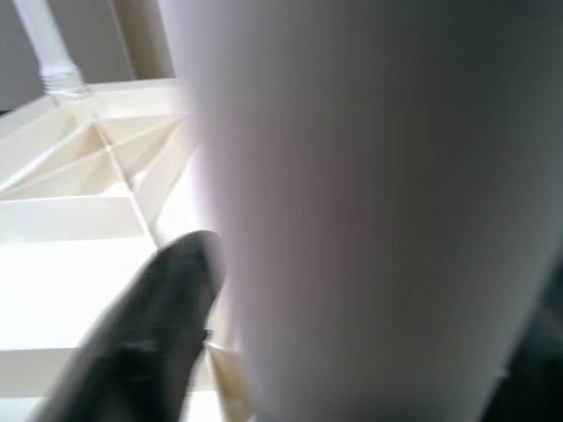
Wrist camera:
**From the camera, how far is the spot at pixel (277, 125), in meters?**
The spot at pixel (277, 125) appears at a camera distance of 0.05 meters.

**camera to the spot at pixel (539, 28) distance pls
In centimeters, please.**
The spot at pixel (539, 28) appears at a camera distance of 4 centimeters.

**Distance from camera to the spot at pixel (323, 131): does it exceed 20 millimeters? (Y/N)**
Y

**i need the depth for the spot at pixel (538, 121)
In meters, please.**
The estimated depth of the spot at pixel (538, 121) from the camera is 0.04 meters.

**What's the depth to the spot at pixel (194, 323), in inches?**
The spot at pixel (194, 323) appears at a camera distance of 3 inches.

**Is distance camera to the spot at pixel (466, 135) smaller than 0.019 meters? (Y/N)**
N

